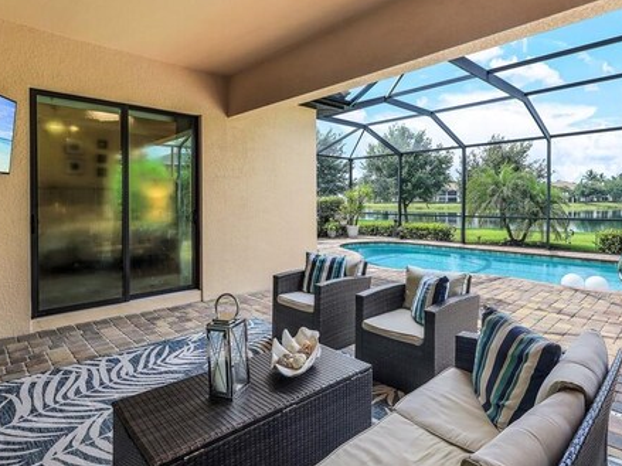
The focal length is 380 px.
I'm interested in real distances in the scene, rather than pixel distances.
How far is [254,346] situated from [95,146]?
9.94ft

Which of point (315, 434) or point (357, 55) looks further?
point (357, 55)

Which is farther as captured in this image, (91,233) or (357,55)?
(91,233)

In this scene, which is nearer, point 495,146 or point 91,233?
point 91,233

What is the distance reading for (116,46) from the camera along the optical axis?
447 centimetres

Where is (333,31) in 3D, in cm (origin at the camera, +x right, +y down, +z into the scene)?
(25, -211, 382)

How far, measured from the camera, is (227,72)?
5.33m

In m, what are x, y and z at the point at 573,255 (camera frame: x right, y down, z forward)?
(6.37, 0.54, 8.70)

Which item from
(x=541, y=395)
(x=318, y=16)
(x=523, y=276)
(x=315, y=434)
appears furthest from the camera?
(x=523, y=276)

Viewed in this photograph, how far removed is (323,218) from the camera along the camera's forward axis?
1327cm

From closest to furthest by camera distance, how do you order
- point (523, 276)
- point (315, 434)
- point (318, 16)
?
point (315, 434)
point (318, 16)
point (523, 276)

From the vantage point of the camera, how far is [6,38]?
13.0 feet

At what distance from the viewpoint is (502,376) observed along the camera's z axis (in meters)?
1.71

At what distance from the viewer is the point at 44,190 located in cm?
439

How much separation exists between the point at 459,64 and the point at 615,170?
21.2 feet

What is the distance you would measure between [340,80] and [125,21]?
2.21 m

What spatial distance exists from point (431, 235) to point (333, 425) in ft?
34.7

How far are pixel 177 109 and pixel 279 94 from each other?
4.88ft

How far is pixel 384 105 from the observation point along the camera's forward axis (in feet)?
29.3

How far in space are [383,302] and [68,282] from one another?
12.0ft

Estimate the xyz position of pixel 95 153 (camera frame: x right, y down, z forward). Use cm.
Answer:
(-251, -96, 467)

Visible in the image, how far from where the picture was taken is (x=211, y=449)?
165cm

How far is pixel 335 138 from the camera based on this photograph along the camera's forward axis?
12.6 meters
